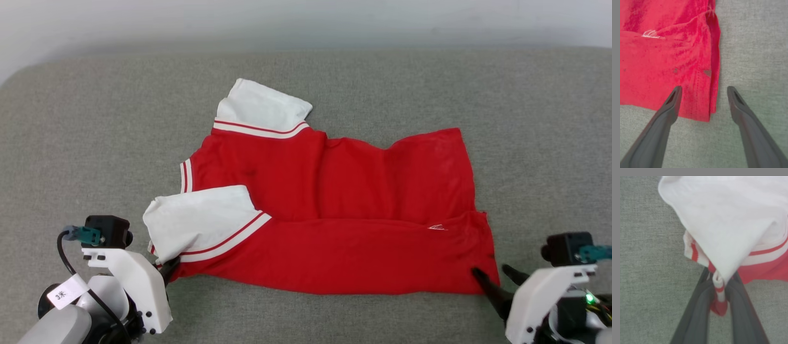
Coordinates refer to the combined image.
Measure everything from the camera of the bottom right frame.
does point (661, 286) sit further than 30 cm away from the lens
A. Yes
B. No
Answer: B
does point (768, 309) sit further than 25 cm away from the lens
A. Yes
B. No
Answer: B
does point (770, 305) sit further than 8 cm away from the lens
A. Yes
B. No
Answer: A
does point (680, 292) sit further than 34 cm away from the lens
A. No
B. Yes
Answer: A
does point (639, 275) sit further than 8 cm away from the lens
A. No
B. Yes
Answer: B
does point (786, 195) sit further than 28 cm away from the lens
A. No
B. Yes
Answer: A
